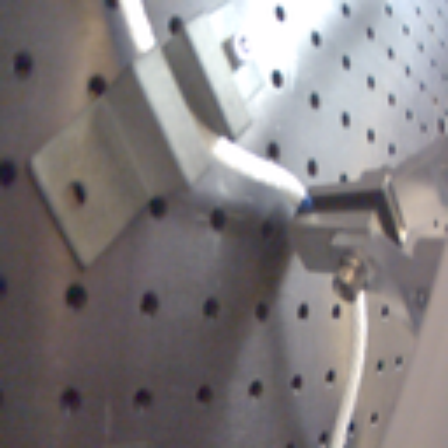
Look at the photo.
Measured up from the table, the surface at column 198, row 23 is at 1 inch.
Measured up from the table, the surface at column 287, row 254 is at 0 inches.
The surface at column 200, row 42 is 1 inch above the table.
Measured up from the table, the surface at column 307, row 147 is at 0 inches.
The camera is 4 inches above the table.
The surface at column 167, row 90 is 1 inch above the table.
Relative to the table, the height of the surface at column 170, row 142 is 1 inch.
